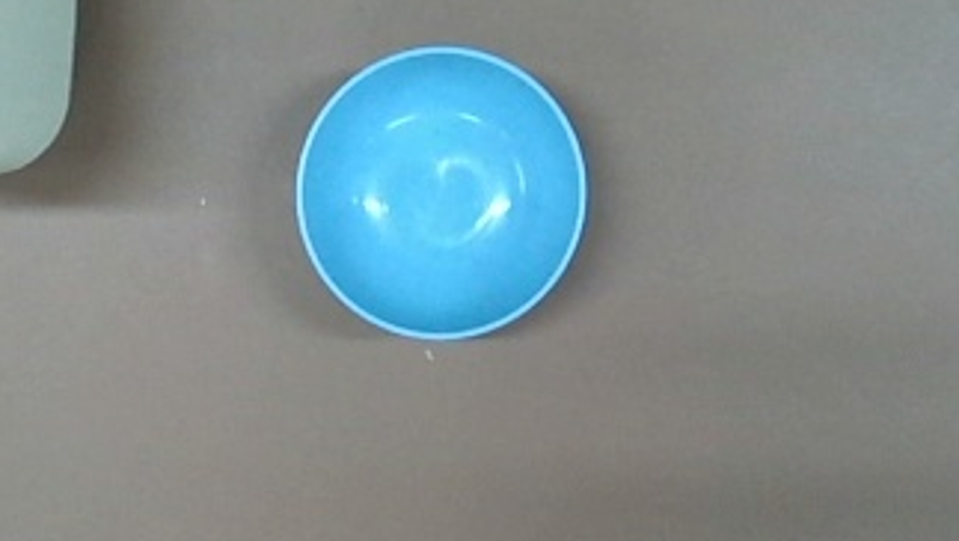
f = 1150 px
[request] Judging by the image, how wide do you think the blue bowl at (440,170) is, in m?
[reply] 0.140 metres
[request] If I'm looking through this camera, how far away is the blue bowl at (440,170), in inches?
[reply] 22.4 inches
